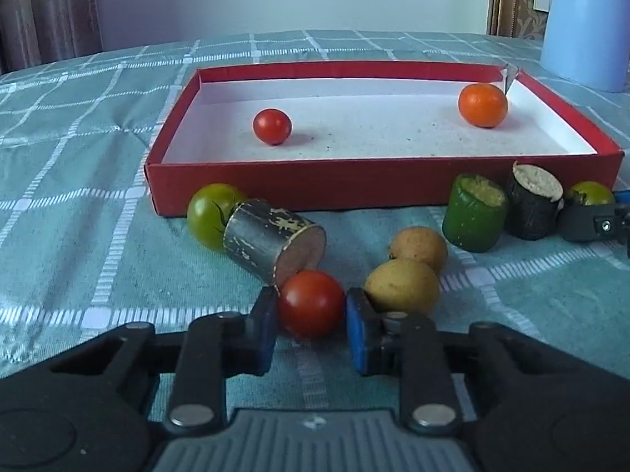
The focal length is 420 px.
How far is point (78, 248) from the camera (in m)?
0.198
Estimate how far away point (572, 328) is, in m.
0.150
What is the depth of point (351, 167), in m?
0.213
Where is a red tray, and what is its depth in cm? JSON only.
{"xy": [381, 188], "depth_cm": 22.4}
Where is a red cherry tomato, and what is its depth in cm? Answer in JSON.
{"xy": [310, 303], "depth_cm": 14.0}
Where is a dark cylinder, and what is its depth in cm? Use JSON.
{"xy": [274, 242], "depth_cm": 16.6}
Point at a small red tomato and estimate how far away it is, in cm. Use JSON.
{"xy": [271, 126], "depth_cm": 28.2}
